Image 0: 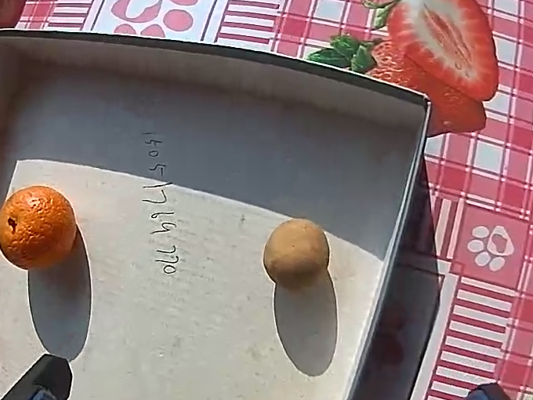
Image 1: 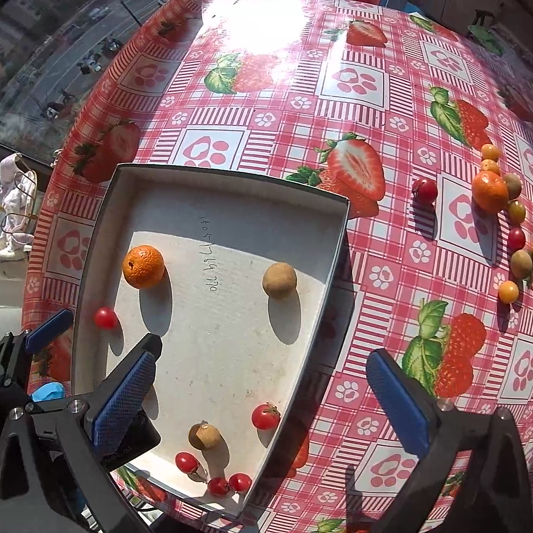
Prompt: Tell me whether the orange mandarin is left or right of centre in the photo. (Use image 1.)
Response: left

